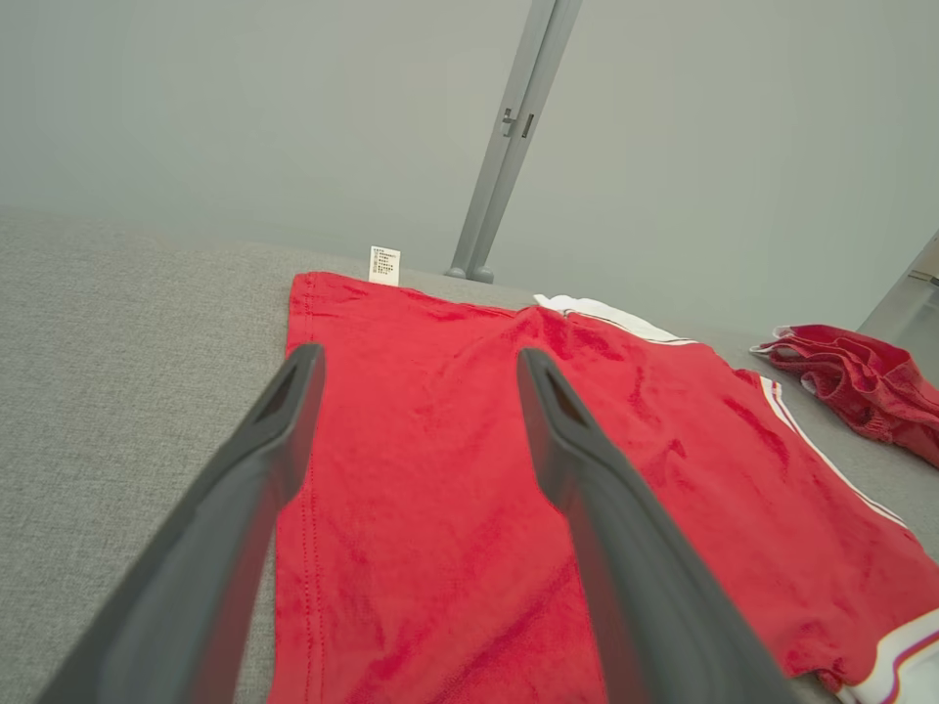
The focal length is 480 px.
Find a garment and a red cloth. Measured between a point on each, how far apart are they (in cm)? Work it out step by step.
Garment: pixel (430, 599), depth ~ 19.1 cm
Red cloth: pixel (861, 373), depth ~ 39.9 cm
Difference across the image ~ 39.1 cm
Depth difference = 39.9 - 19.1 = 20.8 cm
Distance = sqrt(difference across the image**2 + depth difference**2) = sqrt(39.1**2 + 20.8**2) = 44.3 cm
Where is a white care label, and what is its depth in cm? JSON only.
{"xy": [382, 267], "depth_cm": 38.4}
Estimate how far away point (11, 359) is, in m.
0.25
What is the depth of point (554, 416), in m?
0.08
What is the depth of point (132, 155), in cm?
64.9
